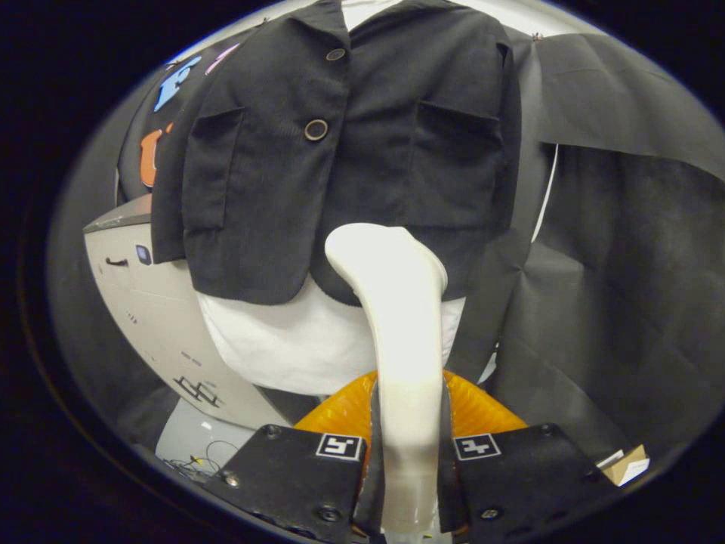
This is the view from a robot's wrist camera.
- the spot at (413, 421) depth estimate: 9.0 cm.
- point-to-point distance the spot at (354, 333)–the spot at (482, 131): 29.0 cm.
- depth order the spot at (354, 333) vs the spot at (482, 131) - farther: The spot at (354, 333).
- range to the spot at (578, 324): 49.4 cm.
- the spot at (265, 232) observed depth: 22.8 cm.
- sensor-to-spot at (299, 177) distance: 20.8 cm.
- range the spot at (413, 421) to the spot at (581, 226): 75.3 cm.
